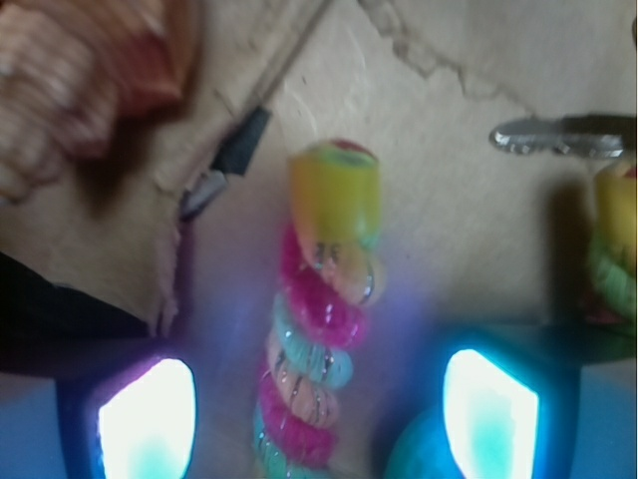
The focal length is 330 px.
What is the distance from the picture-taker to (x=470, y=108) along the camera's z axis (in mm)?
62

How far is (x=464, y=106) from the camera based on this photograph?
2.43 inches

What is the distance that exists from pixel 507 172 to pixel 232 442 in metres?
0.08

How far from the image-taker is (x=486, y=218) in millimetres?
66

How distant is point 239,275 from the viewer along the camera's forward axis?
0.07 meters

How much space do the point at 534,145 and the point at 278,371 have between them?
2.74 inches

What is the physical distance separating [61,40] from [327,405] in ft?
0.24

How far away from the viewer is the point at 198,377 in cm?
7.1

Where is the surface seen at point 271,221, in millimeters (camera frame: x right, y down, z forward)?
(-6, -5, 65)

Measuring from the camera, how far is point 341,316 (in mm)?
65

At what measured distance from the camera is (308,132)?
0.06m

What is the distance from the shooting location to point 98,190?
0.201 feet

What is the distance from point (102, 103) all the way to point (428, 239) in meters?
0.06

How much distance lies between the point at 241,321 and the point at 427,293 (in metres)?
0.04

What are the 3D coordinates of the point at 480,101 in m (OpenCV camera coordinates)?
(0.035, -0.028, 0.062)

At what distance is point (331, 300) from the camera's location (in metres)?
0.07

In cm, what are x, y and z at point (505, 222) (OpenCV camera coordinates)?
(4.2, -0.5, 6.6)

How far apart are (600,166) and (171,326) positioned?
3.82 inches
